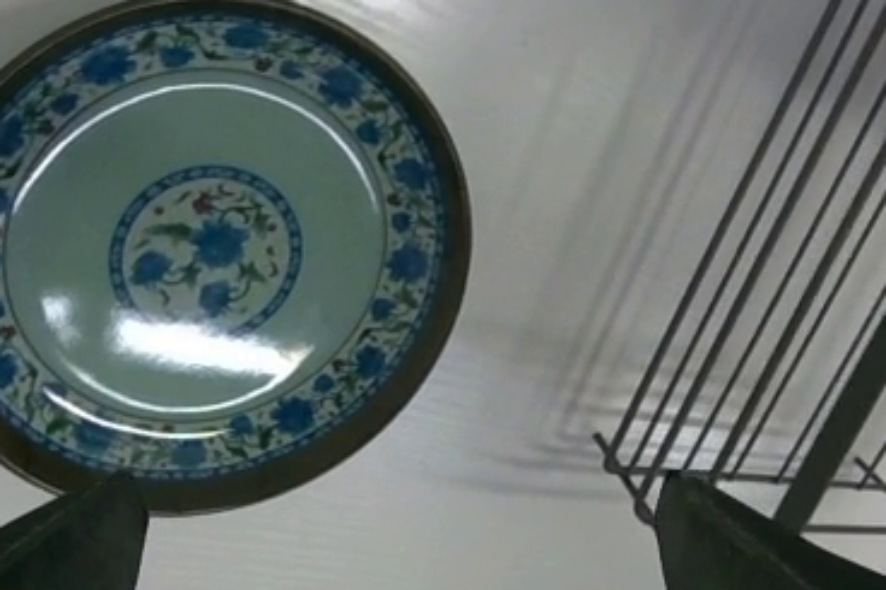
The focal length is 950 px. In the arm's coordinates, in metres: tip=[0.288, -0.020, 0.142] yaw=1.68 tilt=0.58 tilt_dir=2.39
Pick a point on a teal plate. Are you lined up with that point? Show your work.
Teal plate: pixel (191, 234)
Spot straight below the gripper: (187, 225)
Offset right in the image ≈ 0.001 m
Offset up in the image ≈ -0.003 m
Image right, in the arm's axes = (cos(yaw), sin(yaw)) = (cos(1.68), sin(1.68)) = (-0.109, 0.994)
Image up, in the arm's axes = (-sin(yaw), cos(yaw)) = (-0.994, -0.109)
Move = offset right × image right + offset up × image up = 0.001 × (-0.109, 0.994) + (-0.003) × (-0.994, -0.109) = (0.003, 0.001) m
New position = tip + move = (0.288, -0.020) + (0.003, 0.001) = (0.291, -0.019) m
Distance to move = √(0.003² + 0.001²) = 0.003 m
Lined up (within 0.02 m)? 0.003 < 0.02, so yes
